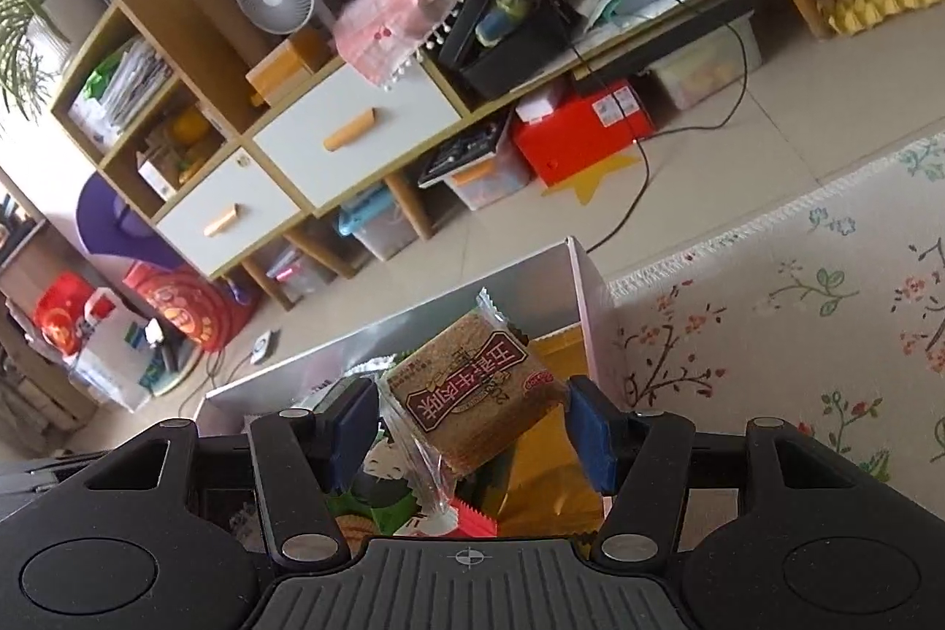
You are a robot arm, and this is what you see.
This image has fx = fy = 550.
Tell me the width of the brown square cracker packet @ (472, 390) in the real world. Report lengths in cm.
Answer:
3.6 cm
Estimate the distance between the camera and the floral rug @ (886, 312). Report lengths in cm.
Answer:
14.9 cm
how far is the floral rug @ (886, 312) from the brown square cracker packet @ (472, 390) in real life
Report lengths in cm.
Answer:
14.5 cm
